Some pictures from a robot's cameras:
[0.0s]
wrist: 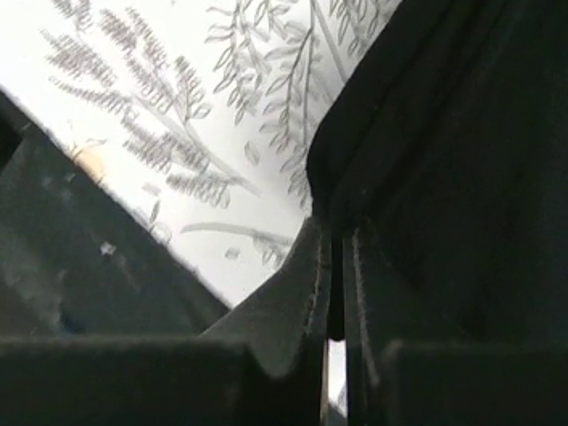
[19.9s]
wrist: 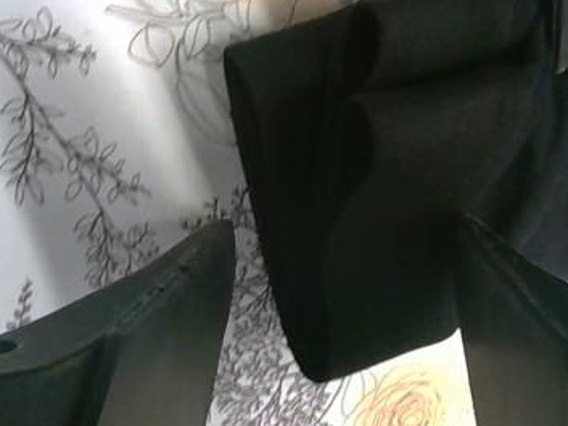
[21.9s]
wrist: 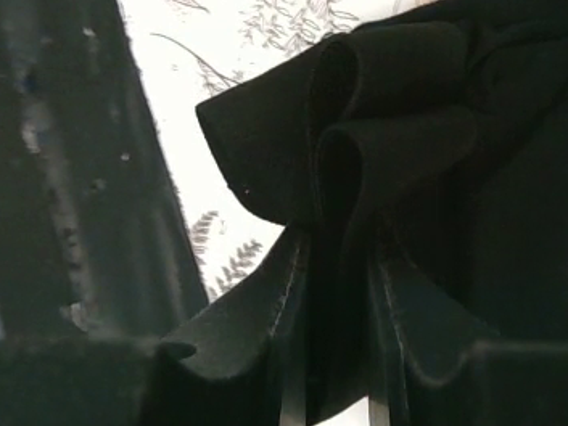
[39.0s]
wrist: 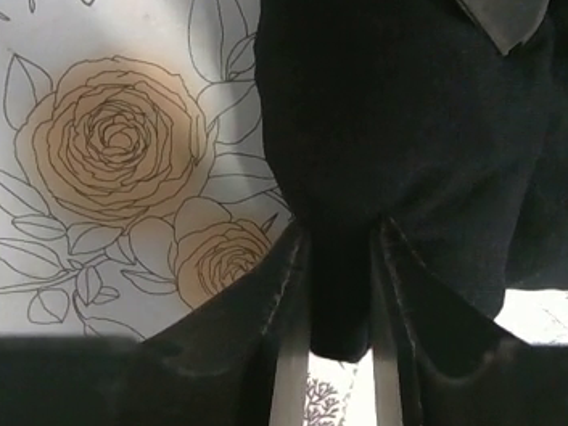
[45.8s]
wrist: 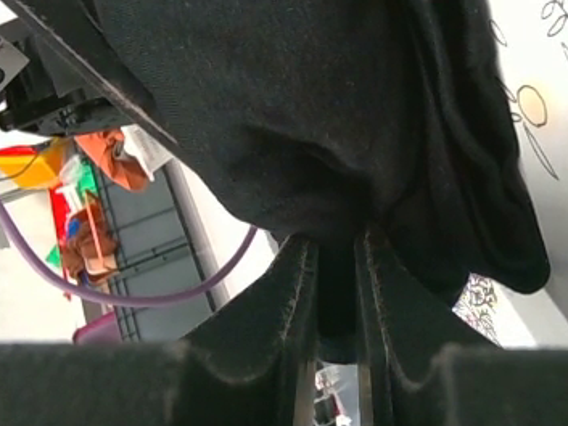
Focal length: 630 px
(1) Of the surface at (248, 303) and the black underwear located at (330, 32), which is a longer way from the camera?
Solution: The black underwear located at (330, 32)
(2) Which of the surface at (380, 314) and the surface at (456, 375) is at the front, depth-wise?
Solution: The surface at (456, 375)
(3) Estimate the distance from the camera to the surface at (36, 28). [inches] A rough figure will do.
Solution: 6 inches
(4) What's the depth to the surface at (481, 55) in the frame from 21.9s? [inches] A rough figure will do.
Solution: 6 inches
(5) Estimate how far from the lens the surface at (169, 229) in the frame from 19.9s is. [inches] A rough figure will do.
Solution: 6 inches
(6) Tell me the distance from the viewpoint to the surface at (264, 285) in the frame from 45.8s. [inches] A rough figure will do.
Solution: 4 inches
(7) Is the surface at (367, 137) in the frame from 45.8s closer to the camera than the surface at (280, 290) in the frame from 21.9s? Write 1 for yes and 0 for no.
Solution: 0
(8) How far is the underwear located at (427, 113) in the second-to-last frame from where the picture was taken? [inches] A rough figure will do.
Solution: 5 inches
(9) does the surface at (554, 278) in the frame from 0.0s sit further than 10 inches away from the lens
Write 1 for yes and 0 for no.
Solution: 0
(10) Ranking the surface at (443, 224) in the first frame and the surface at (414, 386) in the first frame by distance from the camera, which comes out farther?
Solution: The surface at (443, 224) in the first frame
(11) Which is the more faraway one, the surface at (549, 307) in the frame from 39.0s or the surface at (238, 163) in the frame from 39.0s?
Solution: The surface at (549, 307) in the frame from 39.0s
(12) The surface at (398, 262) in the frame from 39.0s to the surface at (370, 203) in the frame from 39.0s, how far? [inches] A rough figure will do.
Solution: 1 inch
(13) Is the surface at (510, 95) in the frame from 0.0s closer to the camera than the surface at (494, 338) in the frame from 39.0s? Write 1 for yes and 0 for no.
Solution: 0
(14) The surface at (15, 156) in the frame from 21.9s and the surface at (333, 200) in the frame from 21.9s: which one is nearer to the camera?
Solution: The surface at (333, 200) in the frame from 21.9s
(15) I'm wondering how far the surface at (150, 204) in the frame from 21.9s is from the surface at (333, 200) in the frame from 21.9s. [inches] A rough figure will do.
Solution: 5 inches
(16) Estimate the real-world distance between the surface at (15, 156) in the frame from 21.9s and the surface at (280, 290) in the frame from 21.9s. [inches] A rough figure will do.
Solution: 8 inches
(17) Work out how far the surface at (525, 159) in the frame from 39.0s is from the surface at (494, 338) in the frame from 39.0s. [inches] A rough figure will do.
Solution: 3 inches
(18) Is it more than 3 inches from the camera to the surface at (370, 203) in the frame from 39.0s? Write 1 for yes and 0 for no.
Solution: 1
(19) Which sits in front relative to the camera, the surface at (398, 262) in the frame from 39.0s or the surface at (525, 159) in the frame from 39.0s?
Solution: The surface at (398, 262) in the frame from 39.0s
